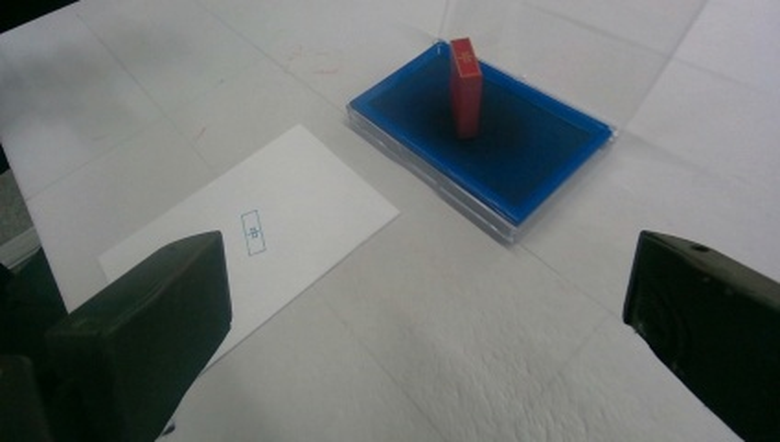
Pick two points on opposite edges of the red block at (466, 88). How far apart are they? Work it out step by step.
Actual span ≈ 5.0 cm
Edge pixels: (466, 39), (466, 137)
Span in pixels = 137 - 39 = 98 px
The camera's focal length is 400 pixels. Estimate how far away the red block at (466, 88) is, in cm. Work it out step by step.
Distance from the camera = focal length · actual span / span in pixels = 400 · 5.0 / 98 = 20.4 cm
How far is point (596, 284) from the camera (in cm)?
18.8
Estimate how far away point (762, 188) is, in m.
0.205
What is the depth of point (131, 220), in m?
0.248
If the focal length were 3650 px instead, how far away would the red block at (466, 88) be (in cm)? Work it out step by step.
Distance from the camera = focal length · actual span / span in pixels = 3650 · 5.0 / 98 = 186.2 cm
